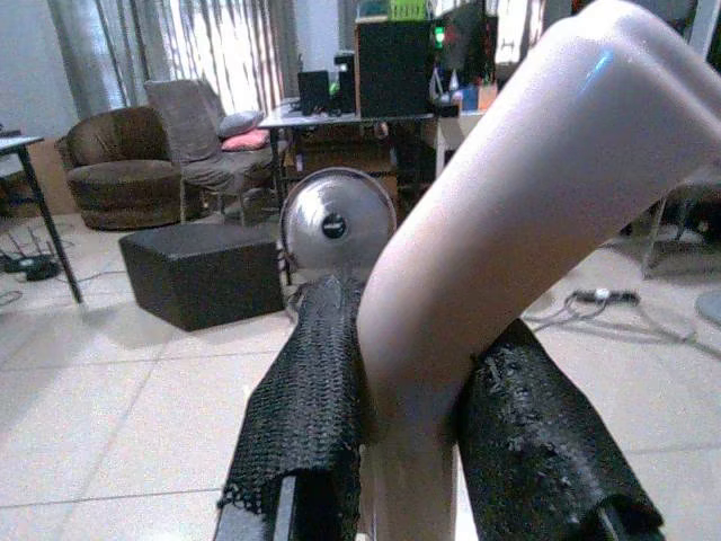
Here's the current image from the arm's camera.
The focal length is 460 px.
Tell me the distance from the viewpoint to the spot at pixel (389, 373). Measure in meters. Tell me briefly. 0.072 metres or so.
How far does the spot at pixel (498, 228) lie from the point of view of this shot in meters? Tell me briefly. 0.062 metres.
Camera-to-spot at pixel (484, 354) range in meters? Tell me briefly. I'd say 0.070 metres.
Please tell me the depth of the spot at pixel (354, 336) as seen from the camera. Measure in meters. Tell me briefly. Roughly 0.075 metres from the viewpoint.
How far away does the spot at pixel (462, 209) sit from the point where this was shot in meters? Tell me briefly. Looks like 0.064 metres.
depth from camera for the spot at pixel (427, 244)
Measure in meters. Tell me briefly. Estimated at 0.067 metres.
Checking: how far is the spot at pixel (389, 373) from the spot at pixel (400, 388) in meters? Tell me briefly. Somewhere around 0.003 metres.
